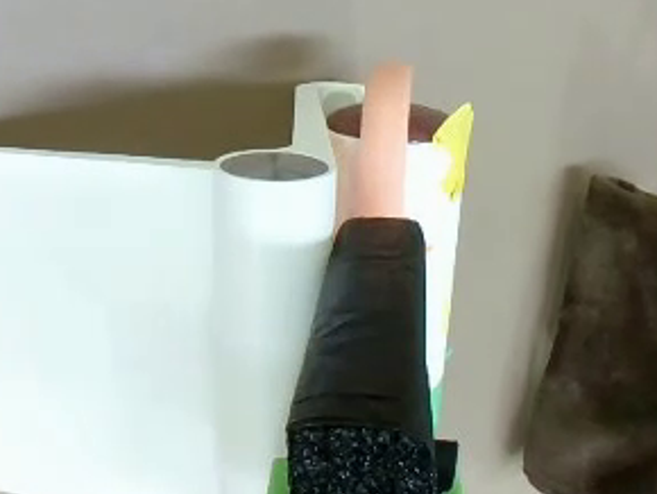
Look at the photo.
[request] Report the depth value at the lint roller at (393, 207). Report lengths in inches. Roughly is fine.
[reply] 7 in
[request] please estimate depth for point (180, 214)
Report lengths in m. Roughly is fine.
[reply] 0.18 m
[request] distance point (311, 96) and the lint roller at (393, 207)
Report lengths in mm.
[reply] 74 mm
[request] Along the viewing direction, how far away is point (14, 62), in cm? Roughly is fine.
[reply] 20 cm
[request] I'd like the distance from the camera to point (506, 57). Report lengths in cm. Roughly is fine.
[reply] 32 cm
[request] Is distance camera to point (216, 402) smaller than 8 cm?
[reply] no
